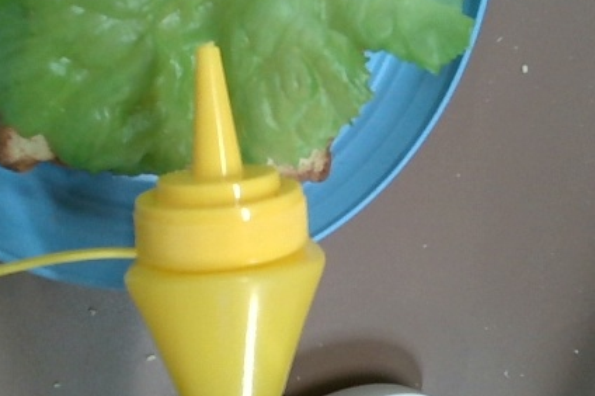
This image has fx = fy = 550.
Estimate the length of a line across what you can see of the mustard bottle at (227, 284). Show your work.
True span ≈ 3.8 cm
Edges: (136, 260), (309, 307)
Span in the image = √((309 - 136)² + (307 - 260)²) = 179 px
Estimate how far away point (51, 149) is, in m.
0.161
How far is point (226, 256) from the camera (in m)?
0.105
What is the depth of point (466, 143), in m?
0.279
